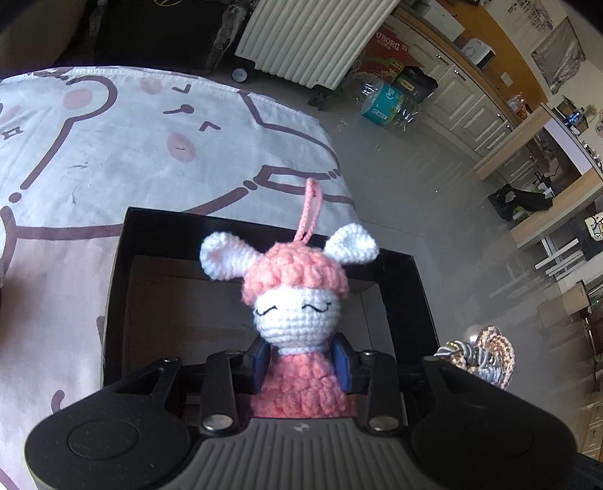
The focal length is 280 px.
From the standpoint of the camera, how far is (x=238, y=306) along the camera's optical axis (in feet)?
0.636

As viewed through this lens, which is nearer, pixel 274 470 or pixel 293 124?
pixel 274 470

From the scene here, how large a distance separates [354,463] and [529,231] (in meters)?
1.744

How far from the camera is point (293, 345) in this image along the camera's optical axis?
0.123 m

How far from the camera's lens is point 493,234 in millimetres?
1094

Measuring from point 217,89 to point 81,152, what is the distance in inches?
8.00

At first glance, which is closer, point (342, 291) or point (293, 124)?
point (342, 291)

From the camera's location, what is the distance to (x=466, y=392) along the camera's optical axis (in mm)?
71

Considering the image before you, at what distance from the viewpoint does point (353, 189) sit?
2.154 feet

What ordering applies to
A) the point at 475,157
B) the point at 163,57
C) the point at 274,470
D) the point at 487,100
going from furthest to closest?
the point at 475,157 > the point at 487,100 > the point at 163,57 > the point at 274,470

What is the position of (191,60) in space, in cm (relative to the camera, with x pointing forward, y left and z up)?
(56.3, 30.0, 59.3)

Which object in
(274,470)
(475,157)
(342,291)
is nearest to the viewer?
(274,470)

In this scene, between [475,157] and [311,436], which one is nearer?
[311,436]

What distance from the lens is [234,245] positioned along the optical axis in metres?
0.136

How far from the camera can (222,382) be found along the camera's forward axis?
3.07 inches

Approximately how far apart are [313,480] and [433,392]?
0.043 meters

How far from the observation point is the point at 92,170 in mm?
184

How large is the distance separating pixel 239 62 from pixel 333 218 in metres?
0.710

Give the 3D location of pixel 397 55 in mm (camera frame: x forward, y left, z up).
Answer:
(867, -411, 928)

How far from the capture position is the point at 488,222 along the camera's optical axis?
113.8 centimetres

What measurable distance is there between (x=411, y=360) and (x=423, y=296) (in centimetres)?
5.0

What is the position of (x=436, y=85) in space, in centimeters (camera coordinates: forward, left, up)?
(96.3, -62.6, 87.3)

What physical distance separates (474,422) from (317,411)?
0.069 meters
